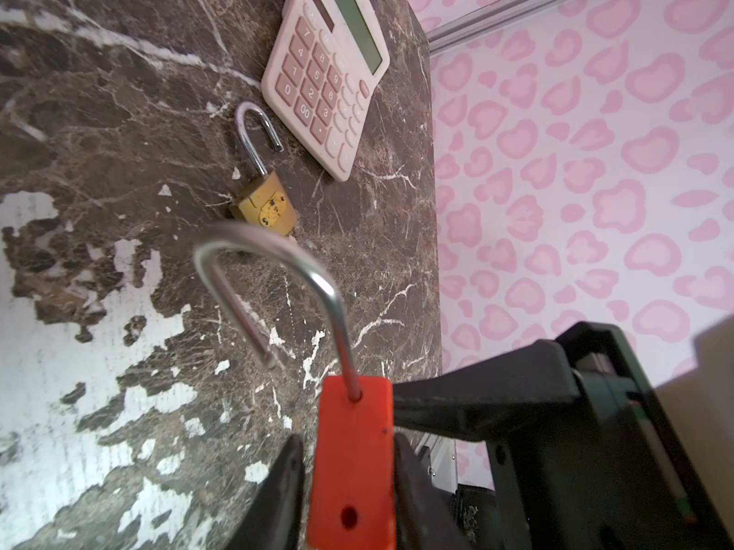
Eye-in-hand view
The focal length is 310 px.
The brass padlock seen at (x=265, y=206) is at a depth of 8.0 in.
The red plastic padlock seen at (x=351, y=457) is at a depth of 3.1 in.
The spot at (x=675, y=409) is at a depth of 4.1 in.
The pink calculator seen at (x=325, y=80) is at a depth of 10.6 in.
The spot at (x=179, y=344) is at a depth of 6.6 in.
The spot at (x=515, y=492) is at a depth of 5.1 in.
